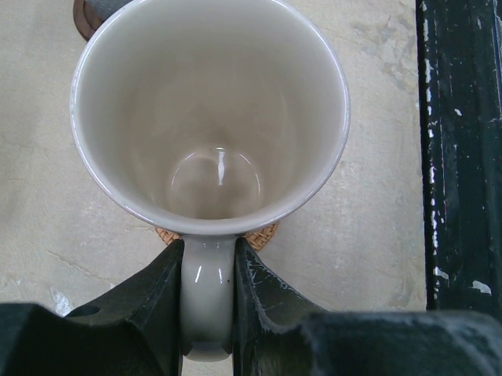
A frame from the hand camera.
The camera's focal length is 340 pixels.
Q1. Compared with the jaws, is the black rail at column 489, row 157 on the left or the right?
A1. Right

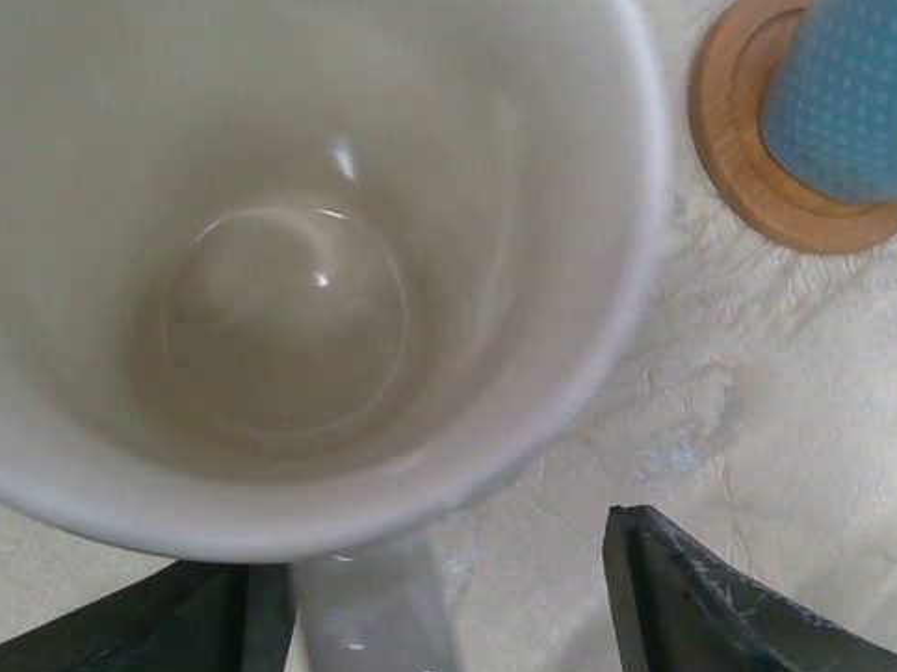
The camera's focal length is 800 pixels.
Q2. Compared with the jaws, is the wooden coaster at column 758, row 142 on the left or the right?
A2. Right

